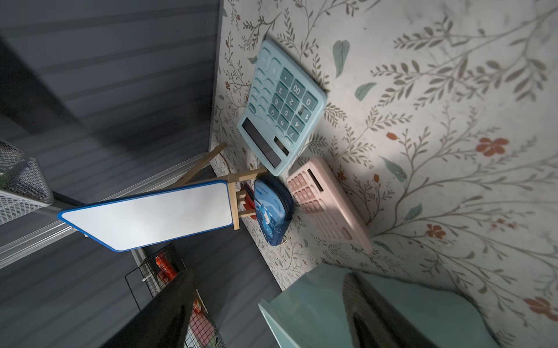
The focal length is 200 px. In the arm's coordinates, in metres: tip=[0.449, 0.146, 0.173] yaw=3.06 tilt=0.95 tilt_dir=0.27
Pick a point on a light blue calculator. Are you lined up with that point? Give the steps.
Light blue calculator: pixel (285, 105)
Going straight down, the gripper lands at: (426, 148)
Error right in the image ≈ -0.157 m
Error up in the image ≈ -0.017 m, ignoring height (the point only appears above the landing spot because of the viewpoint)
Image right, in the arm's axes = (cos(yaw), sin(yaw)) = (cos(3.06), sin(3.06)) = (-0.997, 0.082)
Image up, in the arm's axes = (-sin(yaw), cos(yaw)) = (-0.082, -0.997)
Move = error right × image right + error up × image up = -0.157 × (-0.997, 0.082) + (-0.017) × (-0.082, -0.997) = (0.158, 0.004) m
Target = tip + move = (0.449, 0.146) + (0.158, 0.004) = (0.607, 0.150) m
Distance to move = √(0.158² + 0.004²) = 0.158 m
Lined up (within 0.02 m)? 0.158 ≥ 0.02, so no
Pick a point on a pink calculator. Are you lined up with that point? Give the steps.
Pink calculator: pixel (314, 187)
Going straight down, the gripper lands at: (426, 148)
Error right in the image ≈ -0.085 m
Error up in the image ≈ -0.104 m
Image right, in the arm's axes = (cos(yaw), sin(yaw)) = (cos(3.06), sin(3.06)) = (-0.997, 0.082)
Image up, in the arm's axes = (-sin(yaw), cos(yaw)) = (-0.082, -0.997)
Move = error right × image right + error up × image up = -0.085 × (-0.997, 0.082) + (-0.104) × (-0.082, -0.997) = (0.093, 0.097) m
Target = tip + move = (0.449, 0.146) + (0.093, 0.097) = (0.542, 0.243) m
Distance to move = √(0.093² + 0.097²) = 0.134 m
Lined up (within 0.02 m)? 0.134 ≥ 0.02, so no
